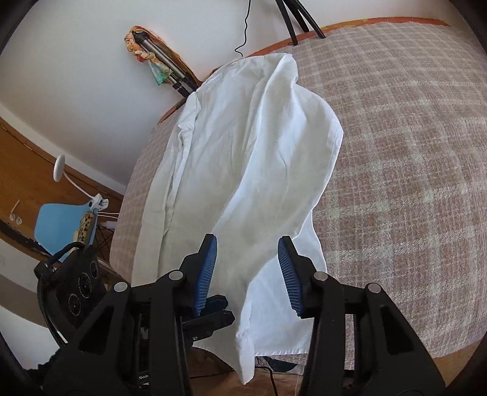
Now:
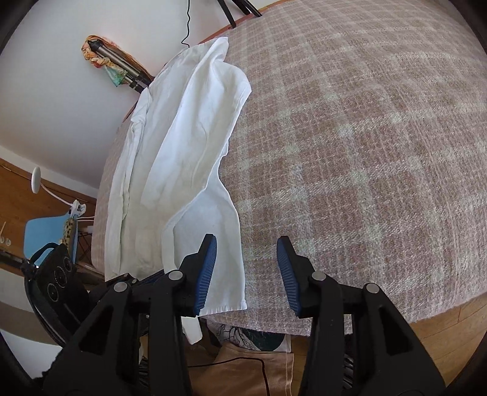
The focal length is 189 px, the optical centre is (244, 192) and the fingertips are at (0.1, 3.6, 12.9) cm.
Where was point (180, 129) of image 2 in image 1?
[252, 154]
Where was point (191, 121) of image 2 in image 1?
[265, 146]
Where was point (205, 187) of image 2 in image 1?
[299, 233]
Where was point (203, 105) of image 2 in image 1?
[284, 133]
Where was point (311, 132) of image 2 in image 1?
[400, 191]
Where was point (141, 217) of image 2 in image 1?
[189, 237]
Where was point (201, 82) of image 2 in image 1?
[279, 105]
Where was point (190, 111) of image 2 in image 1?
[264, 135]
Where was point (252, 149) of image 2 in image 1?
[343, 198]
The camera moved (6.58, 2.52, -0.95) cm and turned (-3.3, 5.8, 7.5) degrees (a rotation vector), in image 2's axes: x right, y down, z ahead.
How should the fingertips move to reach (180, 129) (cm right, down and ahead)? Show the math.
In image 1: (252, 154)
Lens distortion: too large to triangulate
Depth by eye: about 23.6 cm
Right of the camera: about -8.7 cm
Down from the camera: about -8.6 cm
Offset = (right, down, depth) - fingertips = (-8.7, -8.6, 23.6) - (0.1, 3.6, 12.9) = (-8.8, -12.2, 10.7) cm
Between the fingers? no
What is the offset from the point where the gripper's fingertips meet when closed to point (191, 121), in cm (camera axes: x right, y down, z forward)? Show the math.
In image 1: (265, 146)
Lens distortion: too large to triangulate
Depth by eye: about 23.1 cm
Right of the camera: about -7.0 cm
Down from the camera: about -9.4 cm
Offset = (right, down, depth) - fingertips = (-7.0, -9.4, 23.1) - (0.1, 3.6, 12.9) = (-7.1, -13.0, 10.2) cm
Between the fingers? no
